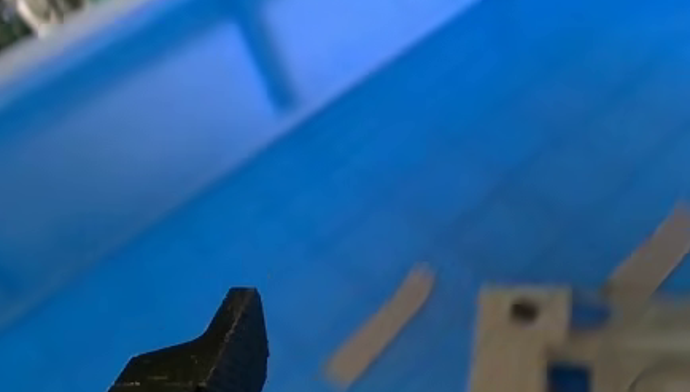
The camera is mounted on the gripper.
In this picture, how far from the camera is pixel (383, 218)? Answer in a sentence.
The camera sees pixel (383, 218) at a depth of 29.9 centimetres.
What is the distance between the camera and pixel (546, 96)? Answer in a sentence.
Measured from the camera, pixel (546, 96) is 32.2 centimetres away.
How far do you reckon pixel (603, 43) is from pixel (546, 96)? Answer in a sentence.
The 3D distance between pixel (603, 43) and pixel (546, 96) comes to 4.5 centimetres.
